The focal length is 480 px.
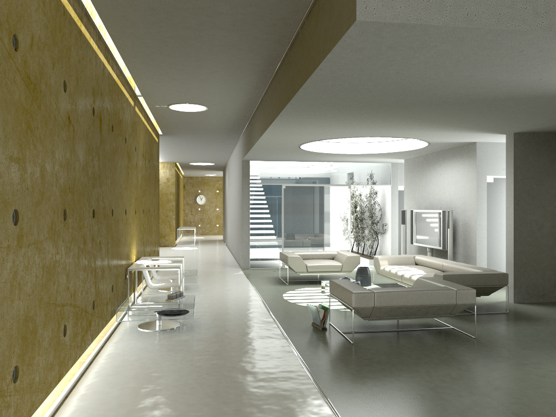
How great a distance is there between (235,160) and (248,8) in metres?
9.88

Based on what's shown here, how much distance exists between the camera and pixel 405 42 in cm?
347

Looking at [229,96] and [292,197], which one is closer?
[229,96]

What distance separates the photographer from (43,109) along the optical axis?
3.24m

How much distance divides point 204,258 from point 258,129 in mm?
6896

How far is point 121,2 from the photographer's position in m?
4.20

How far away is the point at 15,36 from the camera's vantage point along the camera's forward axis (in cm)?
278

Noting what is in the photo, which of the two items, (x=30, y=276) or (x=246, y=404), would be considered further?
(x=246, y=404)

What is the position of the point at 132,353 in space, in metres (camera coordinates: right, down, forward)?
(-1.51, 1.50, 4.97)

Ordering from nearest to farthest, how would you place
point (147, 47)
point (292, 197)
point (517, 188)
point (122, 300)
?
point (147, 47)
point (122, 300)
point (517, 188)
point (292, 197)

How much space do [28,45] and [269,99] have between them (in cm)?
441

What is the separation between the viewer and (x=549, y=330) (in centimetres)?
590

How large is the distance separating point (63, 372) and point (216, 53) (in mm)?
3715

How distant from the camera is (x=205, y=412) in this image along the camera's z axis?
355 centimetres

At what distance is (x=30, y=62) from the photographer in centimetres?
300

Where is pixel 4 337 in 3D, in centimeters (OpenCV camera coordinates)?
(-148, 70, 260)

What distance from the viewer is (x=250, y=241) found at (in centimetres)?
1202

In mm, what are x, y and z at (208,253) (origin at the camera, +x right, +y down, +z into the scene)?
(-2338, 1501, 16138)

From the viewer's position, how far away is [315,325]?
6097 millimetres

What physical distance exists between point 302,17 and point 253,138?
4741 mm

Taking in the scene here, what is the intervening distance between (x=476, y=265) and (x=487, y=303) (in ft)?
3.83

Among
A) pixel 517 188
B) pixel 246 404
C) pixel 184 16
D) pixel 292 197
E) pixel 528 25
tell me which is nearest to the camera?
pixel 528 25

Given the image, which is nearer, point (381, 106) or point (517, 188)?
point (381, 106)
